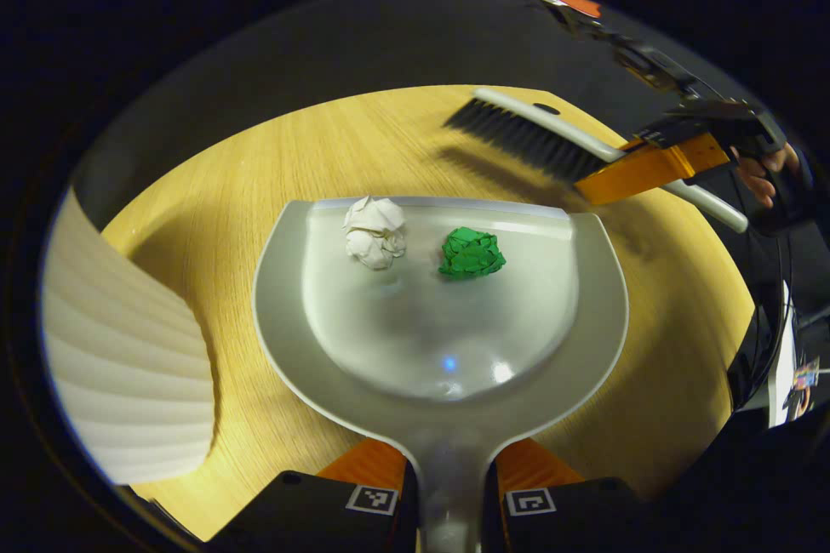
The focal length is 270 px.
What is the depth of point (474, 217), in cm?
18.2
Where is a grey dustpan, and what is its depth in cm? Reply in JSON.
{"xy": [287, 289], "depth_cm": 15.1}
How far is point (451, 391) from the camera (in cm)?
15.1
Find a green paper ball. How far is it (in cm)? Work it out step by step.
Position in the image: (471, 254)
Edges: (442, 253), (502, 253)
Span in the image = 502 − 442 = 60 px
Real span ≈ 3.8 cm
Depth = focal length × real span ÷ span in the image = 270 × 3.8 ÷ 60 = 17.1 cm
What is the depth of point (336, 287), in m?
0.168
